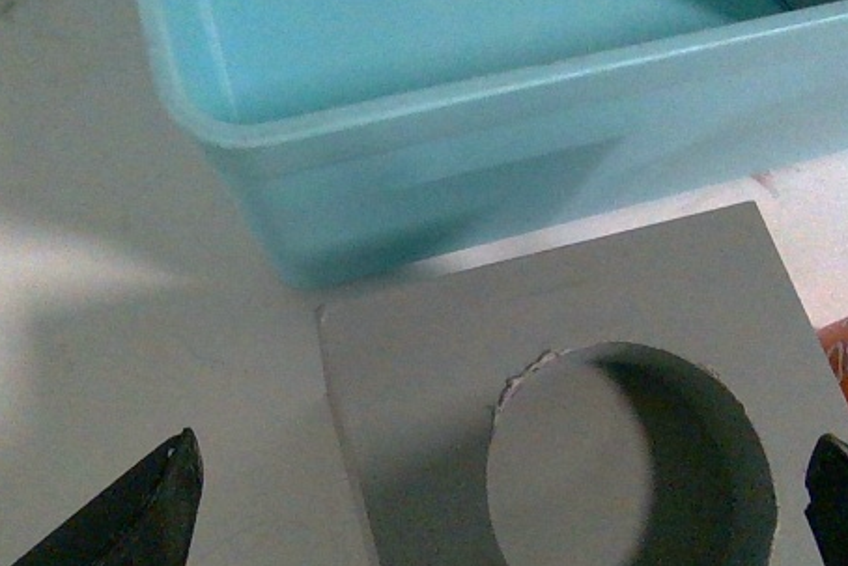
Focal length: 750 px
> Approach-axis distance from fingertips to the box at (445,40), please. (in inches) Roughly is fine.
7
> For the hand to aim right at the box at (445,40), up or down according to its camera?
up
